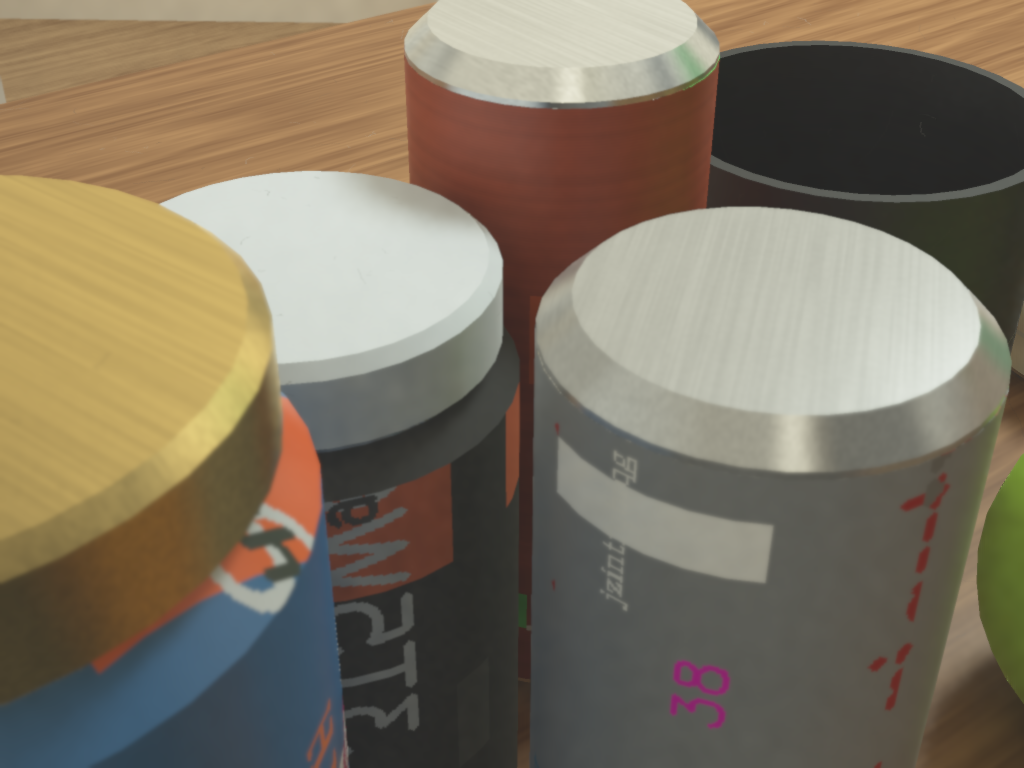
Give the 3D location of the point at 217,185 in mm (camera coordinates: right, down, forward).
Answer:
(-48, -32, 223)

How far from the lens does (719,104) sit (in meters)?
0.335

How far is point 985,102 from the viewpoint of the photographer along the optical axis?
321 mm

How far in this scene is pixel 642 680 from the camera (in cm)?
15.7

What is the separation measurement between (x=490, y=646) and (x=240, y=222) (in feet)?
0.258

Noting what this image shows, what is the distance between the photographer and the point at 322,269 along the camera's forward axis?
0.657 feet

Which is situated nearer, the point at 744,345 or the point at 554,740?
the point at 744,345

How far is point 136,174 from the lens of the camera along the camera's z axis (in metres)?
0.486

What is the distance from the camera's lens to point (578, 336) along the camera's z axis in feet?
0.490

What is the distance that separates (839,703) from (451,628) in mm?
74

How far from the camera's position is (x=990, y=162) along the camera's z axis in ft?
1.062

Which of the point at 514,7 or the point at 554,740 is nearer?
the point at 554,740

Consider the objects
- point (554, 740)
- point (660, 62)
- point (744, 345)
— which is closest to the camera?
point (744, 345)

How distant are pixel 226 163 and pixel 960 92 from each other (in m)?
0.268

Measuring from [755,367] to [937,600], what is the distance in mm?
36

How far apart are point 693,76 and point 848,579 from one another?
0.102m

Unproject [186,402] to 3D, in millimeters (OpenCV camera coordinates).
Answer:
(-27, 2, 113)

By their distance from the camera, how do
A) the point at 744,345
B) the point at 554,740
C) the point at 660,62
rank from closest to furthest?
the point at 744,345 → the point at 554,740 → the point at 660,62

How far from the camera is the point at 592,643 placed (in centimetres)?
16.1

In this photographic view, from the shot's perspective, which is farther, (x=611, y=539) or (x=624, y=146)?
(x=624, y=146)

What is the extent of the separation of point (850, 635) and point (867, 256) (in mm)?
45

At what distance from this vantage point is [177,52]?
7.766 feet

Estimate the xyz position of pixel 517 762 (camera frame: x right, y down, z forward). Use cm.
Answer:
(0.1, 7.2, 26.1)
